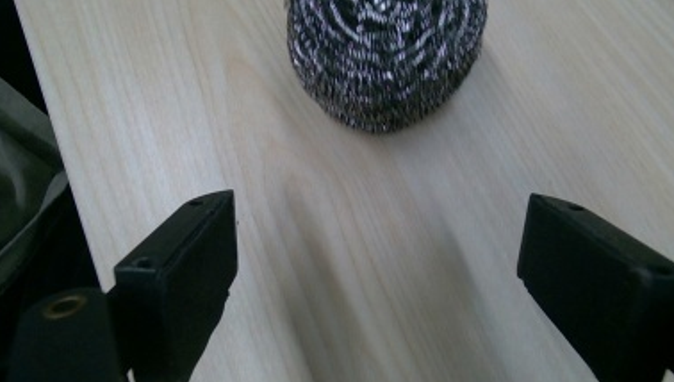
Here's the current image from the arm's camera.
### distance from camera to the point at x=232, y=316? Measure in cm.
12.5 cm.

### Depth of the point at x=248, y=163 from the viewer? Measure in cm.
13.5 cm.

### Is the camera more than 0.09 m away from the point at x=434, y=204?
Yes.

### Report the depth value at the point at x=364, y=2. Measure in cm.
10.3 cm.

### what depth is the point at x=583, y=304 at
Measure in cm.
7.3 cm.

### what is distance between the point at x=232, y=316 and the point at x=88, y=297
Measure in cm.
6.8 cm.

